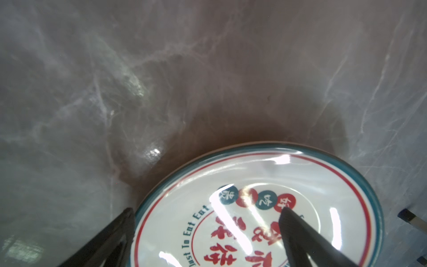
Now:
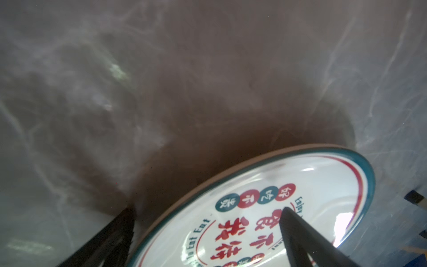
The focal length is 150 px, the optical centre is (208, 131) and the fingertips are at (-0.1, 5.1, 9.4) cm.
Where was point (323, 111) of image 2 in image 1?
[322, 124]
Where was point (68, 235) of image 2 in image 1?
[111, 207]
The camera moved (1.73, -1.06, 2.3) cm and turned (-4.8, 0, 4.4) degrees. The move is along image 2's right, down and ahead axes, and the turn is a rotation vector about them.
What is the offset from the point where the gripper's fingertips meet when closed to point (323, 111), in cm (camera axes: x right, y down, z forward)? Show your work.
Match in image 1: (322, 124)
Lens distortion: small
Corrected for the turn = (322, 124) rotated by (4.8, 0, -4.4) degrees = (322, 102)
Parallax in y = 102 - 111 = -9 px, too small to triangulate
Depth ≈ 9.8 cm
Right of the camera = (x - centre x) · depth / focal length = (323 - 208) · 9.8 / 150 = 7.5 cm
Down from the camera = (y - centre y) · depth / focal length = (111 - 131) · 9.8 / 150 = -1.3 cm
From the fingertips = (right, down, depth) - fingertips = (7.5, -1.3, 9.8) - (-0.1, 5.1, 9.4) = (7.6, -6.4, 0.4) cm
Between the fingers? no
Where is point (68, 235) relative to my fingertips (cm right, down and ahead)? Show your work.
Match in image 1: (111, 207)
Lens distortion: small
Corrected for the turn = (111, 207) rotated by (4.8, 0, -4.4) degrees = (120, 199)
Parallax in x = 120 - 68 = 52 px
Pixels from centre = 120 - 208 = -88 px
Depth = (focal length · move right - pixels from centre · move ahead) / parallax = (150 · 1.73 - (-88) · 2.3) / 52 = (259.5 - (-202.4)) / 52 = 461.9 / 52 = 8.9 cm
Right of the camera ≈ -8.3 cm
Down from the camera ≈ 5.8 cm
From the fingertips = (right, down, depth) - fingertips = (-8.3, 5.8, 8.9) - (-0.1, 5.1, 9.4) = (-8.2, 0.7, -0.5) cm
Between the fingers? no
